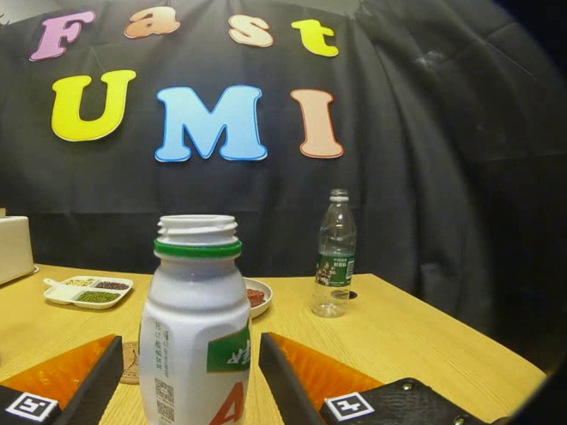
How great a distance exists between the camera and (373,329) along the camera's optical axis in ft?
1.266

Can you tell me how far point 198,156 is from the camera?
0.781 m

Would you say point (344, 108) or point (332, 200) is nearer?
point (332, 200)

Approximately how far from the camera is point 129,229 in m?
0.720

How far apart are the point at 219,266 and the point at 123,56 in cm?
103.7

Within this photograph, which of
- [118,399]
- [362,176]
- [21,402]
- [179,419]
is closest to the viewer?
[21,402]

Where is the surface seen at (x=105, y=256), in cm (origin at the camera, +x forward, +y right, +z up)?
(69.7, -51.9, -14.9)

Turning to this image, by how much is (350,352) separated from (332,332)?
0.071 meters

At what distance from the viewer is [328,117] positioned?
0.895 meters

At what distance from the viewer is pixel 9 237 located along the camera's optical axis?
402 mm

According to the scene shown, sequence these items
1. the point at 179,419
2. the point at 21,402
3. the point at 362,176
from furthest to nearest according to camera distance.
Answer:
the point at 362,176, the point at 179,419, the point at 21,402

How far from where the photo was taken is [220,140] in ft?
2.631

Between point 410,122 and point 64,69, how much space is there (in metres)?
1.253

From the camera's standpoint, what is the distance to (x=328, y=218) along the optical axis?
44.4 cm

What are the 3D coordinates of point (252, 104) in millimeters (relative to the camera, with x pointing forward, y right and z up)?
(831, -76, 393)

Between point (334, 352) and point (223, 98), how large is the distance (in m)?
0.821

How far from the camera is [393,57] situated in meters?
0.903

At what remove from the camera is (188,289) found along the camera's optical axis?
0.338 ft

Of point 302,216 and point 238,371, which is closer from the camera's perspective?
point 238,371

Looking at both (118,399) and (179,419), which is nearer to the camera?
(179,419)

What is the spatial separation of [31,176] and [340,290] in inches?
38.02

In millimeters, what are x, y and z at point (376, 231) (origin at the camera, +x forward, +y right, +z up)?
(893, 313, -66)

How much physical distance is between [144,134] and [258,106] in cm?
37.0
